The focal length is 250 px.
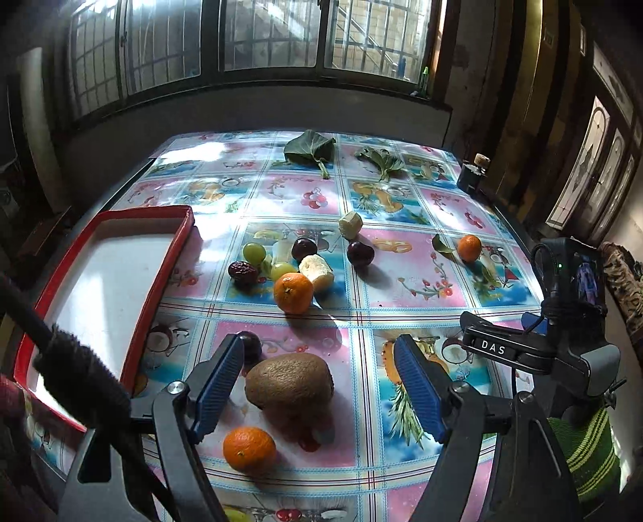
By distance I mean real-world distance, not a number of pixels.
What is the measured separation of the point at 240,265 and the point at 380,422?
0.195 meters

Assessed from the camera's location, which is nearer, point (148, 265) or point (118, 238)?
point (148, 265)

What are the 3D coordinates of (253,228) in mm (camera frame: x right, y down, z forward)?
(-85, -56, 311)

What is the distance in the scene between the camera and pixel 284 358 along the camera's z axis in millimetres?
165

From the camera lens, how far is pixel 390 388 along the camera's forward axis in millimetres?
187

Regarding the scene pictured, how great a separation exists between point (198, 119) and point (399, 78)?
1.220 metres

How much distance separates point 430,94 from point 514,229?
1154 mm

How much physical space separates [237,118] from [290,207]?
1.123 meters

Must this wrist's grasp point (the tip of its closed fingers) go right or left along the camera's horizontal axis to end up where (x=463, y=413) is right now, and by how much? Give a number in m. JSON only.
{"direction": "right", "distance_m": 0.046}

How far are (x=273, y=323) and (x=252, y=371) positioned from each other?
65 mm

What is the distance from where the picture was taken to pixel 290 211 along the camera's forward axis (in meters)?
0.340

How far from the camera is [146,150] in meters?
1.112

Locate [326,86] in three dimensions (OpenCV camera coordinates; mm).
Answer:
(38, -951, 1016)

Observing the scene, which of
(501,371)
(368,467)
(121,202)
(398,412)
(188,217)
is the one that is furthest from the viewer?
(121,202)

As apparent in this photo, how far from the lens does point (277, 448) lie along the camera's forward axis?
5.80 inches

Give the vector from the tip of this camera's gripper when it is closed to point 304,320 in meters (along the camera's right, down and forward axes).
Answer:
(-0.013, 0.011, 0.097)

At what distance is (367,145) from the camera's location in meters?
0.526

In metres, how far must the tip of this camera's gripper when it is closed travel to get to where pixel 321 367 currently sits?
0.045

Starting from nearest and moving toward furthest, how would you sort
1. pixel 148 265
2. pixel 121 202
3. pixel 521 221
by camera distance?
pixel 148 265, pixel 121 202, pixel 521 221

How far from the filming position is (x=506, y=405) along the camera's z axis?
6.1 centimetres

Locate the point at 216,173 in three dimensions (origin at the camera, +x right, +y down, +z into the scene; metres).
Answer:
(-0.197, -0.189, 0.421)

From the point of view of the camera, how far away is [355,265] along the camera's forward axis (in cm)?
27.1

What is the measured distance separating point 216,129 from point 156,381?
1366 mm

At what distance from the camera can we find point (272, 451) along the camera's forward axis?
0.420 feet

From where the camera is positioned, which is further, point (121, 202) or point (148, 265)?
point (121, 202)

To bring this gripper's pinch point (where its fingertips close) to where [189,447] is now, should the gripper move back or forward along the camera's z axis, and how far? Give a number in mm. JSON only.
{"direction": "back", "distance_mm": 84}

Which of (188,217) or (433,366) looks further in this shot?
(188,217)
